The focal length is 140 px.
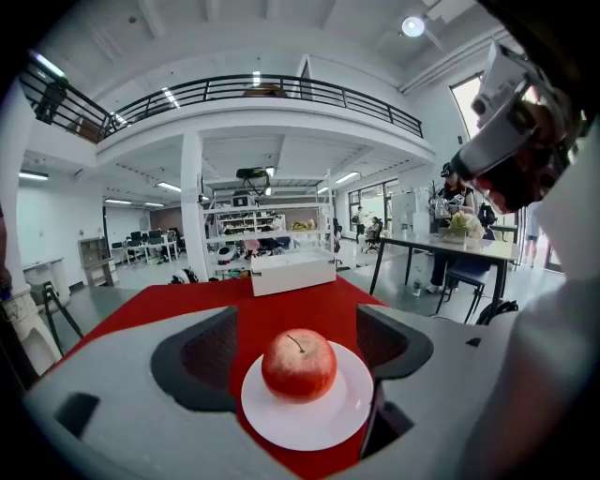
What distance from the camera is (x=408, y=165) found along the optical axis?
3442 millimetres

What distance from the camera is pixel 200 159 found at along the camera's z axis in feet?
5.672

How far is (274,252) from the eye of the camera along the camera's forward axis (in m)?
2.211

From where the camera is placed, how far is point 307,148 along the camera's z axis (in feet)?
9.841

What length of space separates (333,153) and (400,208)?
8.438 ft

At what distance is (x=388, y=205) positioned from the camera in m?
4.854

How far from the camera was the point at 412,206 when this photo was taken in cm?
328.6

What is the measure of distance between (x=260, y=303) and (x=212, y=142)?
3.275 metres

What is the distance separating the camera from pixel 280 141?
2.595 metres

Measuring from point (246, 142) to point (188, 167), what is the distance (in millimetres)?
1427

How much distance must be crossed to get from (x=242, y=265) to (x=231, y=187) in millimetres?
1572

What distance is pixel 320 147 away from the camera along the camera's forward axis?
9.836ft

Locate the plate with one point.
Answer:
(313,423)

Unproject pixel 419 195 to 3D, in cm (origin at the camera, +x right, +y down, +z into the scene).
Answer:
(330.7, -121.2, 316.5)

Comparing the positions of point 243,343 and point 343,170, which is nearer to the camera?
point 243,343

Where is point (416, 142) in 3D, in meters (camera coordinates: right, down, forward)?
(2.705, -2.243, 2.359)

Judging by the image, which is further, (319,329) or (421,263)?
(421,263)

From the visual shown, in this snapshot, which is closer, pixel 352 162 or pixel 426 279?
pixel 426 279
